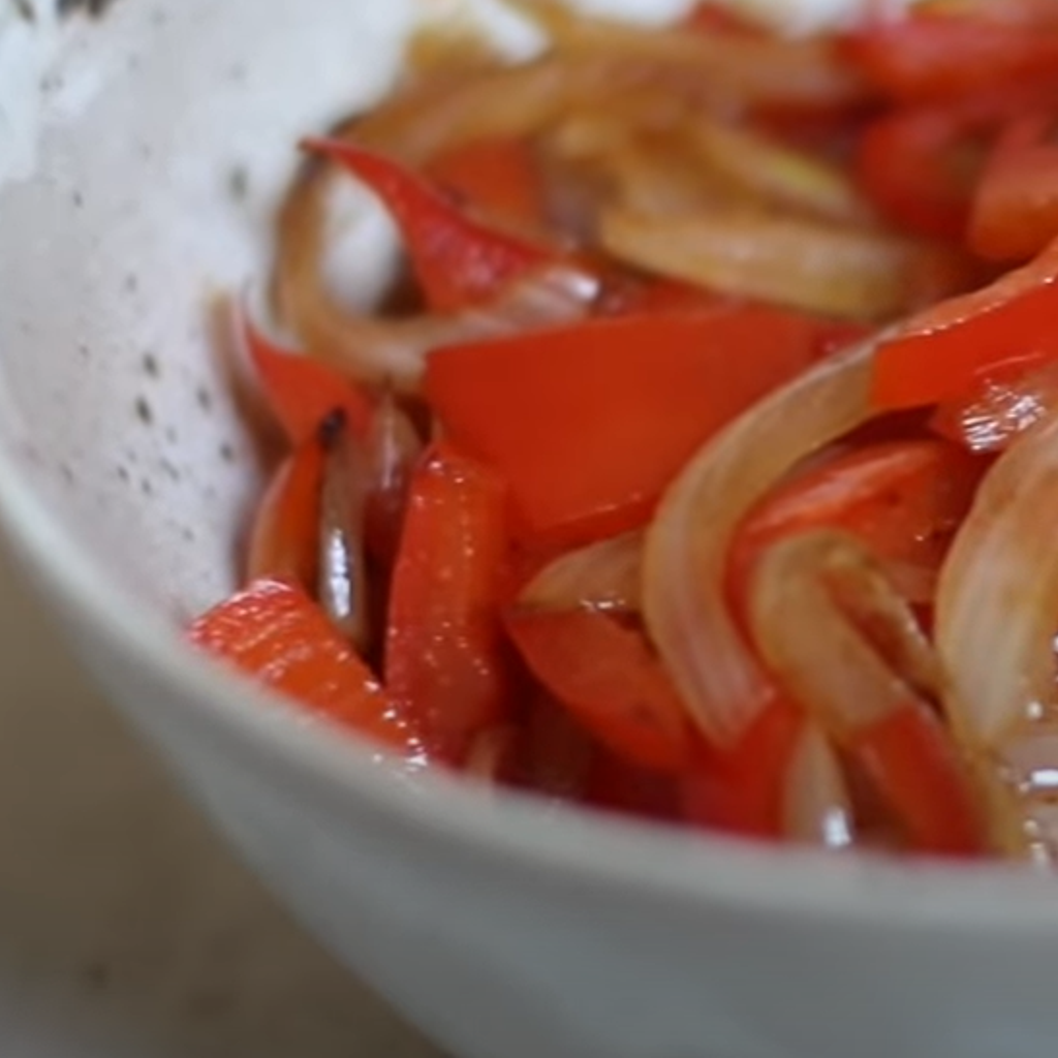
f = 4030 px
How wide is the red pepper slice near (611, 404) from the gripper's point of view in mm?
My estimate is 15mm.
